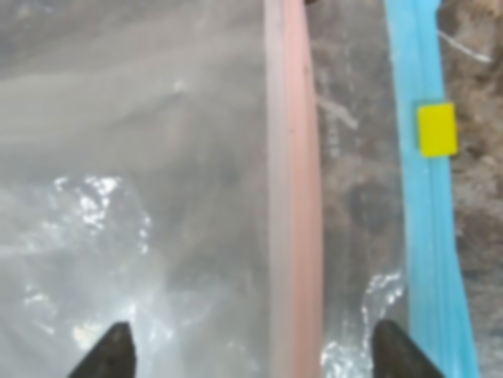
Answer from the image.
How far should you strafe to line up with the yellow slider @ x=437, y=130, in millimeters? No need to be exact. 56 millimeters to the right
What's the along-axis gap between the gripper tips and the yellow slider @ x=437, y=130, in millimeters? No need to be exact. 34 millimeters
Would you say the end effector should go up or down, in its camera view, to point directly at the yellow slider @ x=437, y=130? up
